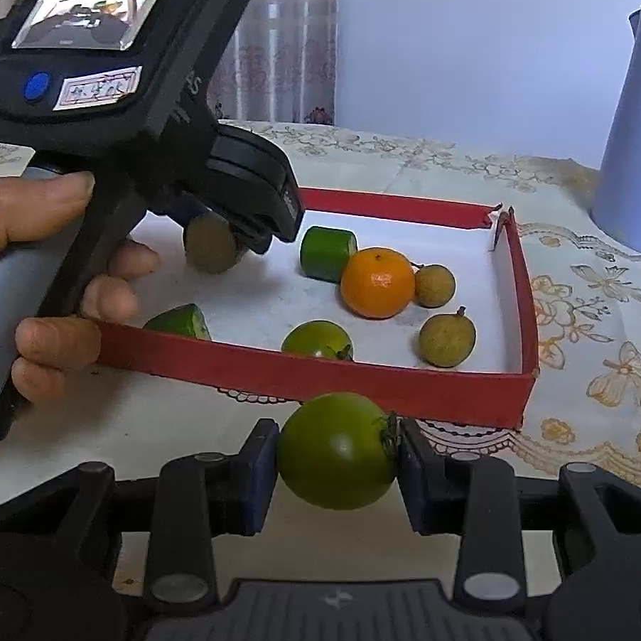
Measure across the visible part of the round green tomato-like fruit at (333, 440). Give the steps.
Actual span ≈ 3.0 cm
Opposite edges: (327, 394), (342, 510)
Span in the image = √((342 − 327)² + (510 − 394)²) = 117 px
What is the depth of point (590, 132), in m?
1.03
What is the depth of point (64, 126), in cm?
13.2
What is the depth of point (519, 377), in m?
0.22
